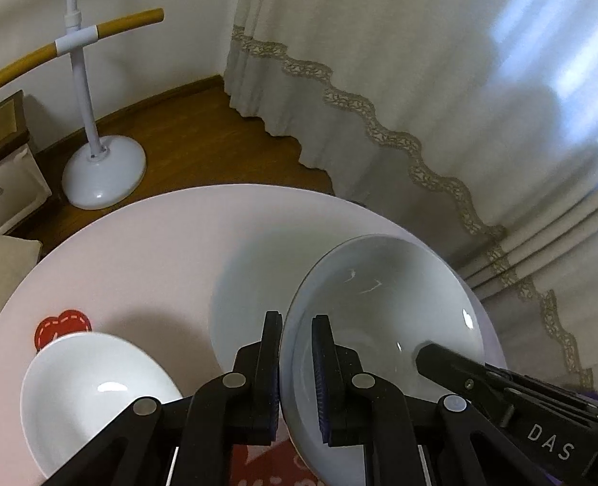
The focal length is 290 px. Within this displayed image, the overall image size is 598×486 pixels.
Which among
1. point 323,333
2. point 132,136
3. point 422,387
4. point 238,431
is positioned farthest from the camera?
point 132,136

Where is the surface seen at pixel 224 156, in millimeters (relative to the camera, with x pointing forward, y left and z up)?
(1409, 366, 426)

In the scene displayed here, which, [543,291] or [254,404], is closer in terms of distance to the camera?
[254,404]

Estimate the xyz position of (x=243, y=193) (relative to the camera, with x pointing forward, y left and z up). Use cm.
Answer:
(29.4, 5.6, 5.0)

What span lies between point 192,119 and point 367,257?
162.8 cm

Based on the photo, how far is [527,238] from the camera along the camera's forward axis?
75.2 cm

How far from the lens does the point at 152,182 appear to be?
1.242 m

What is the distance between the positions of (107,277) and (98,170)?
1244 mm

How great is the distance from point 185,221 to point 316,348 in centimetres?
21.2

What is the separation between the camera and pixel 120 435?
49mm

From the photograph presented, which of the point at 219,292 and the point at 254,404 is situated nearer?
the point at 254,404

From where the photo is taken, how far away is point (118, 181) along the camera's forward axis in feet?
3.776

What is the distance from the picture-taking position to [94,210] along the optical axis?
1106 mm

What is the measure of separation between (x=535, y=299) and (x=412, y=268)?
1046 millimetres

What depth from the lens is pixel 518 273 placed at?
2.783ft

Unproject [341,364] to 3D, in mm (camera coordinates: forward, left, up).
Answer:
(86, -13, -37)

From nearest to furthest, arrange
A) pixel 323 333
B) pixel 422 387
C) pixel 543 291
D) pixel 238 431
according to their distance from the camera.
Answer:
pixel 238 431 → pixel 323 333 → pixel 422 387 → pixel 543 291

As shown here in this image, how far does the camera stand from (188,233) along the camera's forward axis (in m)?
0.264

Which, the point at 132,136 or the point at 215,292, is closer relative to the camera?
the point at 215,292

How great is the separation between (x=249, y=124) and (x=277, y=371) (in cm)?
165.2

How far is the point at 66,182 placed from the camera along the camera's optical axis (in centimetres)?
108.9

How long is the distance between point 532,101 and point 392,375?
882mm

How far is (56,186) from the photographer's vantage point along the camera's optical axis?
109.1cm
